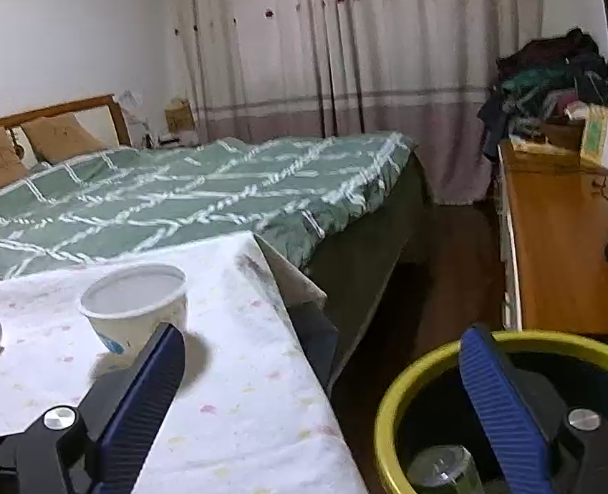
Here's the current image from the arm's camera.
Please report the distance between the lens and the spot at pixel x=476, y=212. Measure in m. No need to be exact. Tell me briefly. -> It's about 2.7 metres away.
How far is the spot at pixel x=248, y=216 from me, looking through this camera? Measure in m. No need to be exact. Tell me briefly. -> 1.1 metres, roughly.
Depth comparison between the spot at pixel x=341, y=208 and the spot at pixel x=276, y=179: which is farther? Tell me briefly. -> That's the spot at pixel x=276, y=179.
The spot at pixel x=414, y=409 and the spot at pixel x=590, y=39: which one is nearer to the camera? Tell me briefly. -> That would be the spot at pixel x=414, y=409.
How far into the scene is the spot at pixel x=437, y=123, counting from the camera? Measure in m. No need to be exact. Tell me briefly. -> The spot at pixel x=437, y=123 sits about 2.7 metres away.
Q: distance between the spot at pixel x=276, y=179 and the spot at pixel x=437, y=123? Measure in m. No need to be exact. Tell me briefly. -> The distance is about 1.6 metres.
